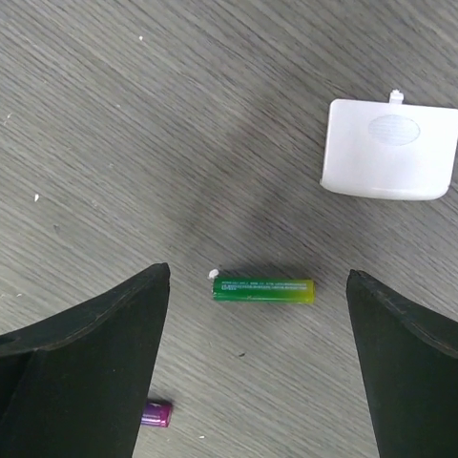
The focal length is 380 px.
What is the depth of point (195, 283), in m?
0.17
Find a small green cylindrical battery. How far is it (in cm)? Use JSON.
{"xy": [246, 290], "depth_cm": 15.5}
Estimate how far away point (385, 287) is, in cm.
11.8
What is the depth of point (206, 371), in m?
0.18
